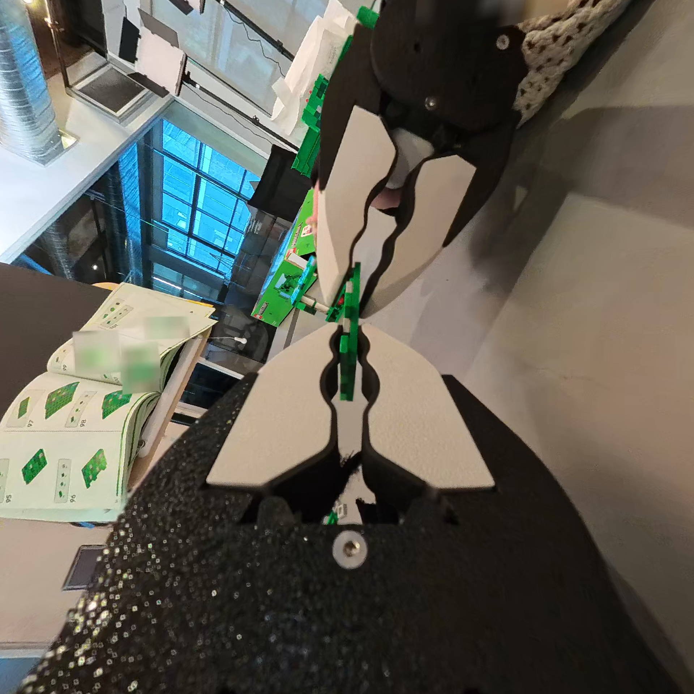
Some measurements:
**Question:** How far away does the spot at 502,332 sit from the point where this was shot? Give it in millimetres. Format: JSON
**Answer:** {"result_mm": 156}

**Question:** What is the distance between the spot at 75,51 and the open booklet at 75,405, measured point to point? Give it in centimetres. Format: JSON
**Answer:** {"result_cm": 481.1}

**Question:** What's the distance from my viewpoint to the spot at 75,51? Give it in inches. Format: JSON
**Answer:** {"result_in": 119.9}

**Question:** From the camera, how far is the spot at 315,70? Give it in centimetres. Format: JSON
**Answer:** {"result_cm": 54.4}

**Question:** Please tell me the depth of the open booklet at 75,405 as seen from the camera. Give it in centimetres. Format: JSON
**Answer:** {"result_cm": 40.4}

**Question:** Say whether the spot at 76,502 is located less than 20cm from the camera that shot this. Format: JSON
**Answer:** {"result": false}

